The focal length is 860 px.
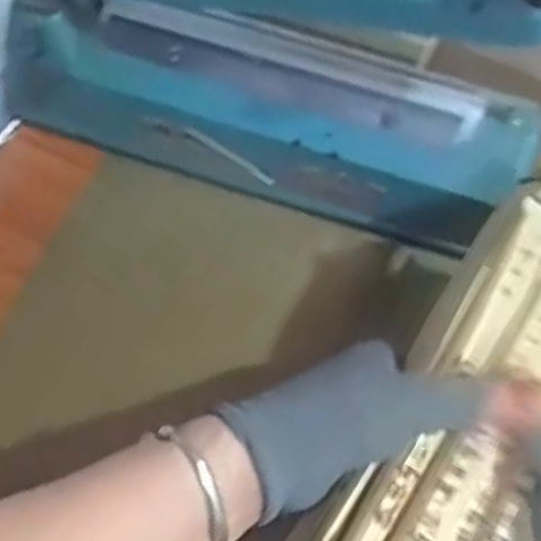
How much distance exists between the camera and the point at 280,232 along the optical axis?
2.109 feet

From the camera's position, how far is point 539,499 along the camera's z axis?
0.394m

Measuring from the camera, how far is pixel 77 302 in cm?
57.8

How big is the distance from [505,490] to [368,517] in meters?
0.065

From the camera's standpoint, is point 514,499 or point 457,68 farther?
point 457,68

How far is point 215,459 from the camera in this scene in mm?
340

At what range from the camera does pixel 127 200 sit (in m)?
0.590

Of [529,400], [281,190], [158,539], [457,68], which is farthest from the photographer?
[457,68]

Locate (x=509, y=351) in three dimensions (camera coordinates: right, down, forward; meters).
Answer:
(0.109, 0.037, 0.396)

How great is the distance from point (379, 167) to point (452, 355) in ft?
0.408

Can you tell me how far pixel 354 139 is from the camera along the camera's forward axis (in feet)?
1.539

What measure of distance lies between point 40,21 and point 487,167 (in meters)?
0.253

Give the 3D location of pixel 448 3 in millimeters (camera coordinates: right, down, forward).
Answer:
(78, -117, 393)

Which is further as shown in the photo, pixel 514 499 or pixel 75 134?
pixel 75 134

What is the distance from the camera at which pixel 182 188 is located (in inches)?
24.06

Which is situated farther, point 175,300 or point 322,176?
point 175,300

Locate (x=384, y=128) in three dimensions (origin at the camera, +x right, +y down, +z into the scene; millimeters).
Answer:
(60, -74, 463)

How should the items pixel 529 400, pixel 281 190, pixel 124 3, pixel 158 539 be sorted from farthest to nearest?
pixel 281 190 > pixel 124 3 > pixel 529 400 > pixel 158 539

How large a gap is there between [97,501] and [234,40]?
0.259m

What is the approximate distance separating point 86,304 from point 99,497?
0.279m

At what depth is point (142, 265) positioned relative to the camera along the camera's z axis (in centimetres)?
60.5

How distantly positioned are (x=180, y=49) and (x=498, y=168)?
181mm

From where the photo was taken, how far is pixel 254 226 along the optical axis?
2.088 feet
